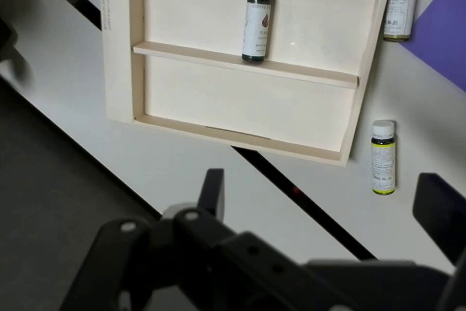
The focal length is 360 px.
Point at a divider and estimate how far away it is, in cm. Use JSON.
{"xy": [205, 55], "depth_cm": 38.5}
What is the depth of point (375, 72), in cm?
36.4
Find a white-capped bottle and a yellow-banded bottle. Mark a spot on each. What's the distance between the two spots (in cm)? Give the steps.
White-capped bottle: at (256, 27), depth ≈ 35.2 cm
Yellow-banded bottle: at (384, 165), depth ≈ 37.4 cm
Gap in the image plane ≈ 19.2 cm
Depth gap = 37.4 − 35.2 = 2.2 cm
Total distance = √(gap in the image plane² + depth gap²) = √(19.2² + 2.2²) = 19.3 cm
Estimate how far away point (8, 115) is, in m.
0.468
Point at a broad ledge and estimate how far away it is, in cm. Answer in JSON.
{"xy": [116, 63], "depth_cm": 40.1}
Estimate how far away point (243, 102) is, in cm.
40.7
